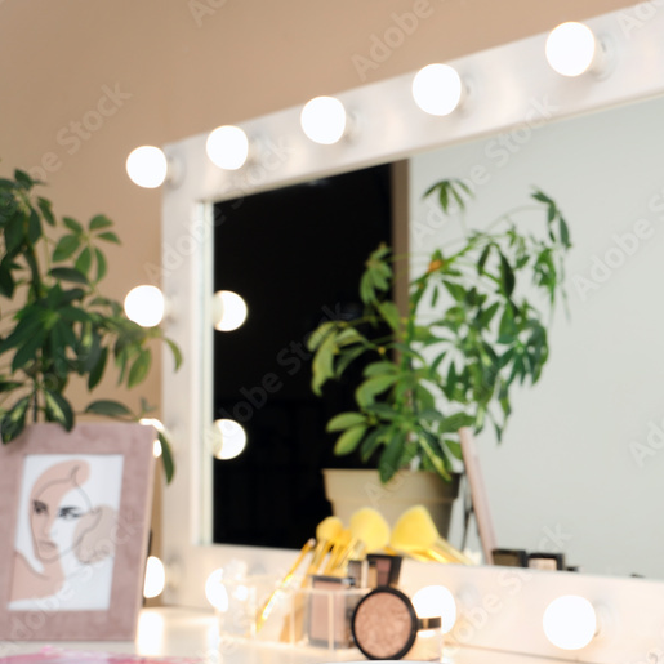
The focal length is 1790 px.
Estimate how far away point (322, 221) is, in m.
1.964
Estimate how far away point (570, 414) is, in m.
1.698
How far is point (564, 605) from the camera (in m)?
1.595
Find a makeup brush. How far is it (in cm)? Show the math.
Pixel: (281, 585)
Opposite edges: (254, 631), (313, 538)
Size in pixels = √((313 - 254)² + (631 - 538)²) = 110 px
Physical size ≈ 10.6 cm
Depth = focal length · physical size / size in pixels = 1790 · 10.6 / 110 = 172.5 cm
